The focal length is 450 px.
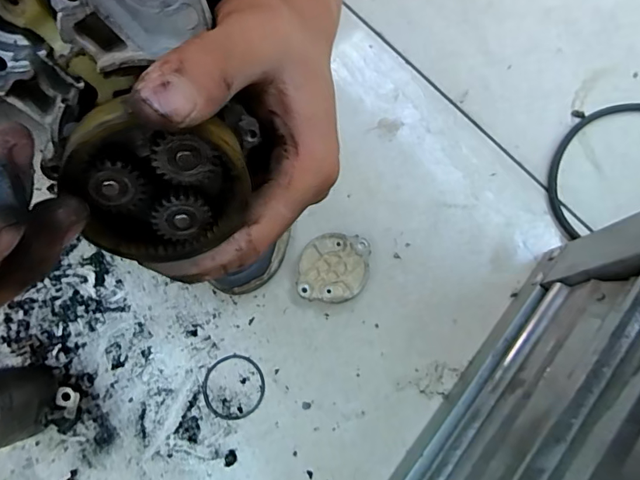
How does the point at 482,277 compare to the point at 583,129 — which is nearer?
the point at 482,277

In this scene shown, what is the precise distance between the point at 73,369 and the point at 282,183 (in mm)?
359

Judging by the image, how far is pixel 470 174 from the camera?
0.475m

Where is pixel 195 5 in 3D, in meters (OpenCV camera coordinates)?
(-0.043, -0.081, 0.154)

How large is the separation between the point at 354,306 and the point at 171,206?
0.993ft

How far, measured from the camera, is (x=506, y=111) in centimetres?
49.6

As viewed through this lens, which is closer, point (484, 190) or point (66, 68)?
point (66, 68)

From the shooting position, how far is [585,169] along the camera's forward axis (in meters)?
0.478

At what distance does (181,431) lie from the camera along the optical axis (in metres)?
0.404

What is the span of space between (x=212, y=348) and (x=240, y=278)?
7.6cm

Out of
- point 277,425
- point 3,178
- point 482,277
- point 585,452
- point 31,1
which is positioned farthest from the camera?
point 482,277

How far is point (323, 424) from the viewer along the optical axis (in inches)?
16.02

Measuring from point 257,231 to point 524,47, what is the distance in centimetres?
49.6

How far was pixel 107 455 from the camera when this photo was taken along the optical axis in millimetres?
397

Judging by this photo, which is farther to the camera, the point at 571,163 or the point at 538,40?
the point at 538,40

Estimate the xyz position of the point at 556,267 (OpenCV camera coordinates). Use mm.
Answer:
(216, 25, 408)

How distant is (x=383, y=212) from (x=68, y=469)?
37.6 cm

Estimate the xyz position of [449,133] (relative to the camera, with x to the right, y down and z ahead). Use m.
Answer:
(0.142, -0.117, 0.488)

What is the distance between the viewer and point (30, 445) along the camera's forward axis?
0.398 m

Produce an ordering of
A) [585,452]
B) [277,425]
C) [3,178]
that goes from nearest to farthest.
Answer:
[3,178]
[585,452]
[277,425]

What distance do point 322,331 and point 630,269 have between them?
25.4 centimetres

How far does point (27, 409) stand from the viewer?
354 mm

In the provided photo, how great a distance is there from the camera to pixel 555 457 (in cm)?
22.9
